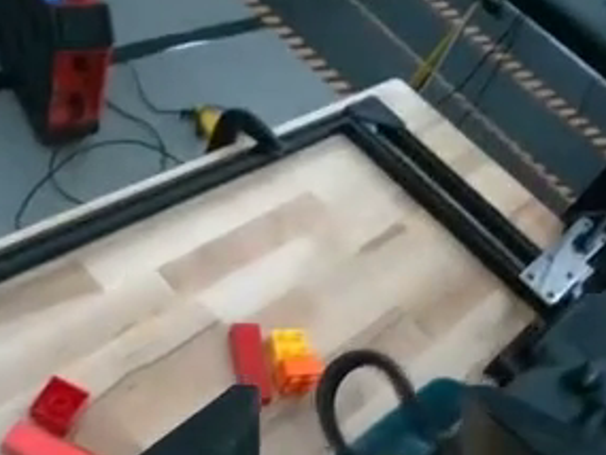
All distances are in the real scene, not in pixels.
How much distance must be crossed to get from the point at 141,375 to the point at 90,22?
50.82 inches

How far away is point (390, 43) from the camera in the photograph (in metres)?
2.869

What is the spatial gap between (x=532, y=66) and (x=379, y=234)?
260.5cm

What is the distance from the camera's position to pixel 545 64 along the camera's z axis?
316.7 cm

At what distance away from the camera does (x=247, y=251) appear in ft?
2.284

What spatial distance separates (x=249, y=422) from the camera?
9.0cm

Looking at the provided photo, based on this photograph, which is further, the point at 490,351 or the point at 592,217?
the point at 592,217

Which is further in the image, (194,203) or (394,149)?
(394,149)

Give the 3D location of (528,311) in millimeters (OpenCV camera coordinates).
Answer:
(259, 97, 786)

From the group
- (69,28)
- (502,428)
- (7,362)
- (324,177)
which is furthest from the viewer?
(69,28)

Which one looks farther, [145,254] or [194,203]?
[194,203]

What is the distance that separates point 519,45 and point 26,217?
2.382 m

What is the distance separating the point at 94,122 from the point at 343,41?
3.976 ft

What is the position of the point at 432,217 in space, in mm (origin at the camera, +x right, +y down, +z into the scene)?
(156, -10, 835)

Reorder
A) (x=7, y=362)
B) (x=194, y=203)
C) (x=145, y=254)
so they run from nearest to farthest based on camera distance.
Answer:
(x=7, y=362), (x=145, y=254), (x=194, y=203)

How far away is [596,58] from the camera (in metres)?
1.060

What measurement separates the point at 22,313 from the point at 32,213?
1222 millimetres

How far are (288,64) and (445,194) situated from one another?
5.762ft

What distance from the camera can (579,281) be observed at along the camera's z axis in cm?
82.3

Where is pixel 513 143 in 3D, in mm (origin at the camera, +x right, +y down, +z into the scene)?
(794, -312, 2641)

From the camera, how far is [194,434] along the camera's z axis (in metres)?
0.084

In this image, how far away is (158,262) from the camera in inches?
25.44

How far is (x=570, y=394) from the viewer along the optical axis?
32.0 cm
